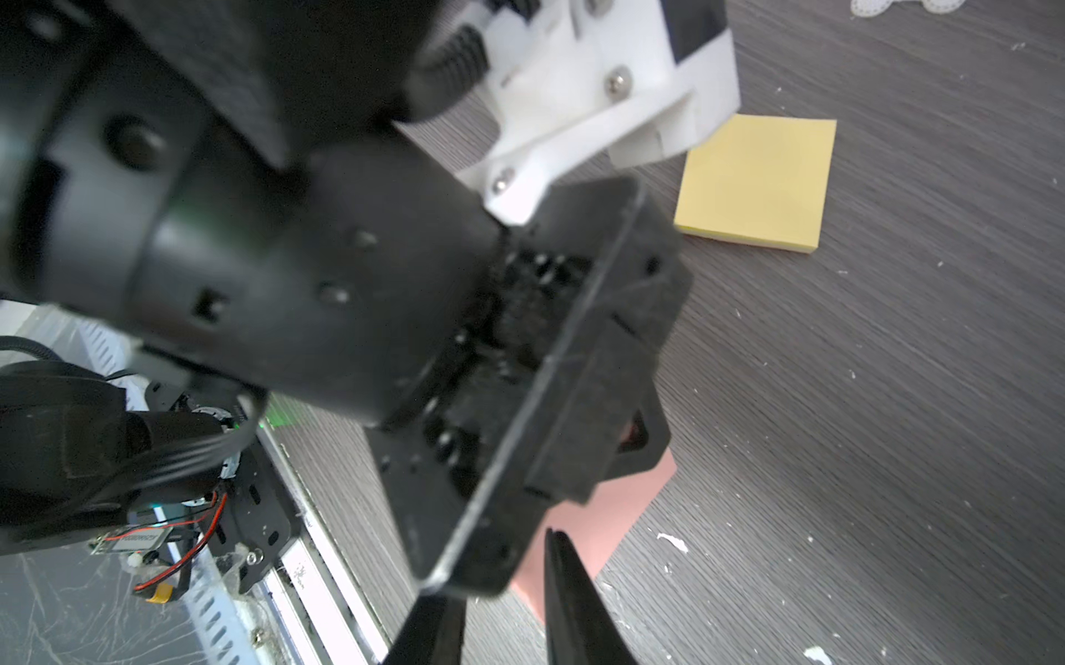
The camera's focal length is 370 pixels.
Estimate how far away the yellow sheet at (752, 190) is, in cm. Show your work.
Physical size ≈ 7.4 cm
Edge pixels: (744, 242), (764, 116)
Apparent size = √((764 - 744)² + (242 - 116)²) = 128 px
Depth = focal length × physical size / apparent size = 370 × 7.4 / 128 = 21.4 cm
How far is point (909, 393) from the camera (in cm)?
18.8
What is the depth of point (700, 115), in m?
0.098
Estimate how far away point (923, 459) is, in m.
0.182
